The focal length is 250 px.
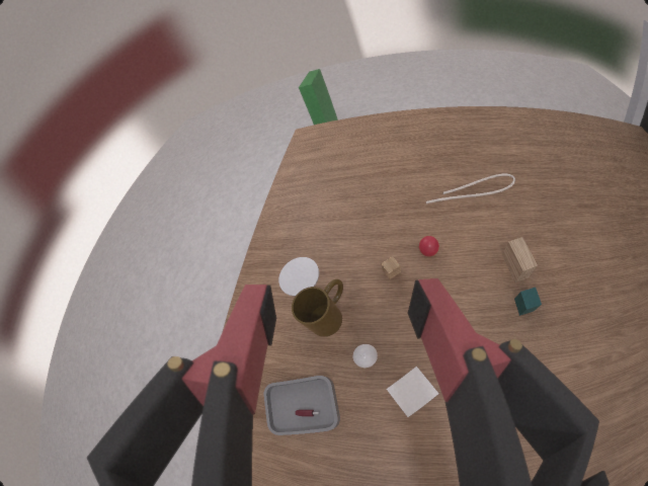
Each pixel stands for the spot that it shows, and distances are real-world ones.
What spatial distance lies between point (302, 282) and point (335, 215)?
0.18 m

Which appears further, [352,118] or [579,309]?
[352,118]

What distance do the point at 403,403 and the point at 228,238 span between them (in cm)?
168.3

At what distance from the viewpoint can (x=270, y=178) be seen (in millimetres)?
2016

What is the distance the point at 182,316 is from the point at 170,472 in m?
1.08

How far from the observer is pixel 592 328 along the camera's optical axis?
24.6cm

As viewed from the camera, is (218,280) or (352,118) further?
(218,280)

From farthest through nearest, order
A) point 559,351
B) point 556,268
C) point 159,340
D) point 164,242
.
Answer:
point 164,242, point 159,340, point 556,268, point 559,351

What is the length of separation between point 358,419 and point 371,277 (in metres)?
0.26

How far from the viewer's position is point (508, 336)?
32.0 centimetres

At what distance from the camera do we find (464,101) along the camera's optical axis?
1899mm

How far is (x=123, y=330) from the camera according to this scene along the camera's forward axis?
63.02 inches

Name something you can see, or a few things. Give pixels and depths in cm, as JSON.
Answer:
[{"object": "plug", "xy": [306, 412], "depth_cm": 34.7}, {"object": "ball", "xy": [365, 355], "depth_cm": 35.5}, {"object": "cube", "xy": [391, 267], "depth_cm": 44.1}, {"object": "mug", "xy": [316, 307], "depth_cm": 46.4}, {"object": "tile", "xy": [412, 391], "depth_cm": 33.0}]

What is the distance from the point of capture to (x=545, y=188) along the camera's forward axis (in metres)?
0.43

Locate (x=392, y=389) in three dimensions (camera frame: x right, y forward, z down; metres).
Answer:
(0.109, 0.342, 0.234)

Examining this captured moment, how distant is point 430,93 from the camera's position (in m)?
2.13

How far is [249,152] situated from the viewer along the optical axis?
245.8 cm

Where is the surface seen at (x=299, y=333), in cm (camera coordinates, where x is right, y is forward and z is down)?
(-4.7, 45.1, 17.2)
